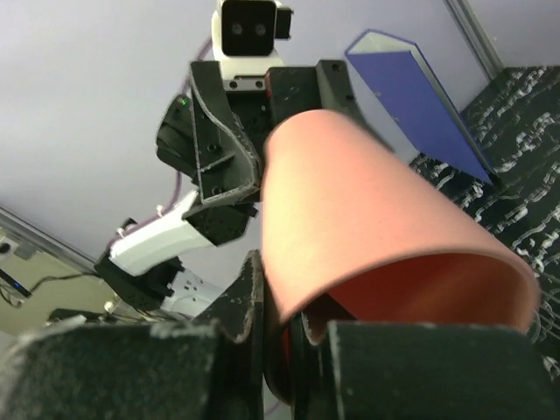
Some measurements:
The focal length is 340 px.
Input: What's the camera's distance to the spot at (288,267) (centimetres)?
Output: around 9.5 centimetres
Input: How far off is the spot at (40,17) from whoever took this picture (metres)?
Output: around 0.624 metres
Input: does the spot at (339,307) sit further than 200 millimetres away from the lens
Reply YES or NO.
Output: NO
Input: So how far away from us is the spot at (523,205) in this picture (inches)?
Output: around 22.7 inches
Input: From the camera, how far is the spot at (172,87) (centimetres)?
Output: around 72.1 centimetres
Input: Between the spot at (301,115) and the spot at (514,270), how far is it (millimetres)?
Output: around 122 millimetres
